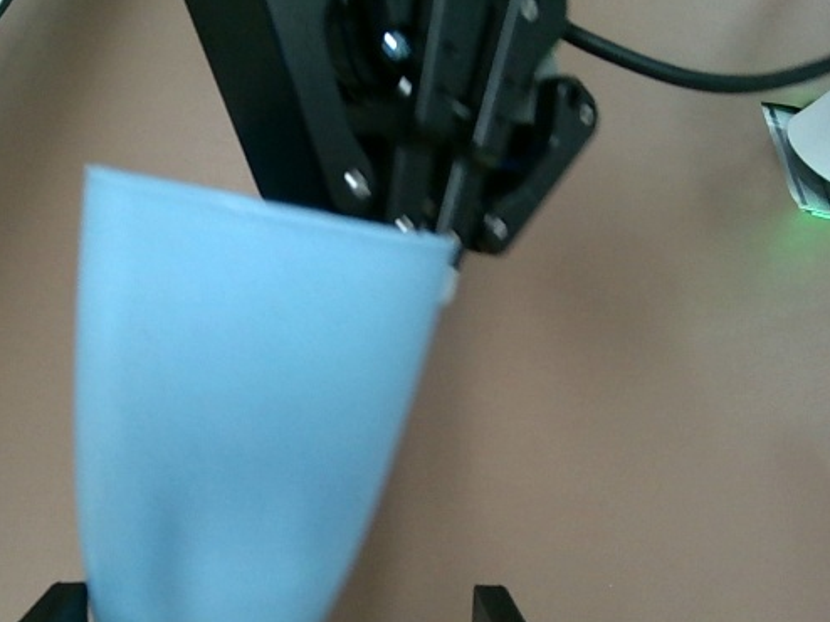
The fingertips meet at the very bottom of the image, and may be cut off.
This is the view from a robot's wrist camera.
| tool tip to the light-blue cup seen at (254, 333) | 0.079 metres |
